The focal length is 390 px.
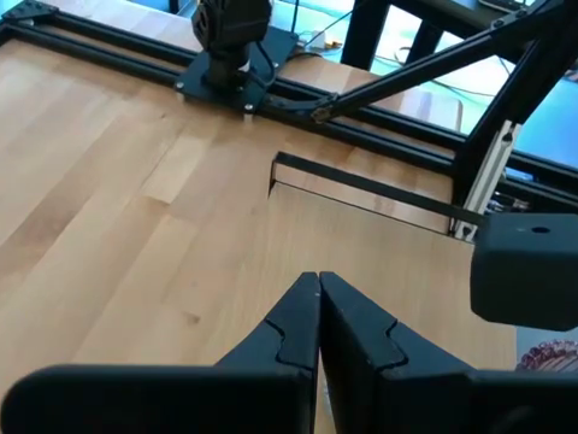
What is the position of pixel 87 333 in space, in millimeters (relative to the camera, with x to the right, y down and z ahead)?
(-199, 114, 375)

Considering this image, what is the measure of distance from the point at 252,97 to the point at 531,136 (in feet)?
1.571

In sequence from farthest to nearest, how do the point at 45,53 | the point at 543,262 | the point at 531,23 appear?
the point at 45,53 > the point at 531,23 > the point at 543,262

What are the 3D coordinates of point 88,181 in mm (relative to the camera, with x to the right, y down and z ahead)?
(-249, -44, 476)

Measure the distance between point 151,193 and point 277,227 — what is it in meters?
0.246

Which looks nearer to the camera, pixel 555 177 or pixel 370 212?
pixel 370 212

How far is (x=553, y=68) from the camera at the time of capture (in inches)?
15.35

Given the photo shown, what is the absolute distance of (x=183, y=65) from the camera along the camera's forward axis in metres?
0.607

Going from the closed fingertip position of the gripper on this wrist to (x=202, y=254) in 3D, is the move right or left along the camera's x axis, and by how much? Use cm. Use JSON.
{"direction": "left", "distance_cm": 10.5}

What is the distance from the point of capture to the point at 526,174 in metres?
0.560

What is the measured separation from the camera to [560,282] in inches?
5.47

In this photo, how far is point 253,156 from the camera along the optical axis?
0.531 m

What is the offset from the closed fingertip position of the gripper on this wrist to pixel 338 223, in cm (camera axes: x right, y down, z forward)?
(3.1, -1.5, 19.3)

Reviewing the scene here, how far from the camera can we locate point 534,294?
144 millimetres

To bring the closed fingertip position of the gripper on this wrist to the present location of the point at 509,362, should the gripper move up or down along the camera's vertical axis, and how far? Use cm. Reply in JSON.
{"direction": "down", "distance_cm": 7.5}

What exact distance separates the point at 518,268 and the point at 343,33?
2.818ft

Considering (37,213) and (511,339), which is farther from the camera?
(37,213)

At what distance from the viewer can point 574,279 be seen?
13.7 centimetres

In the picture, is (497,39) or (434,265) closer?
(434,265)

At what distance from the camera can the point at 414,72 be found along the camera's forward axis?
1.443 feet

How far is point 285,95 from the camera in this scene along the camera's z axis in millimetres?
592

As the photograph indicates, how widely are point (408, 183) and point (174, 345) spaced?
1.179ft

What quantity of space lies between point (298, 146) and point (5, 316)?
39.5 cm

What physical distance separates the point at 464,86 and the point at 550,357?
23.16 inches

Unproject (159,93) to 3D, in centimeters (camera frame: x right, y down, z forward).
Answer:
(-19.5, -18.5, 58.0)

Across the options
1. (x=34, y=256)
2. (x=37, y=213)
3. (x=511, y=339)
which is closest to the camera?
(x=511, y=339)

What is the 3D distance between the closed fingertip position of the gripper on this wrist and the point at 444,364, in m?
0.053
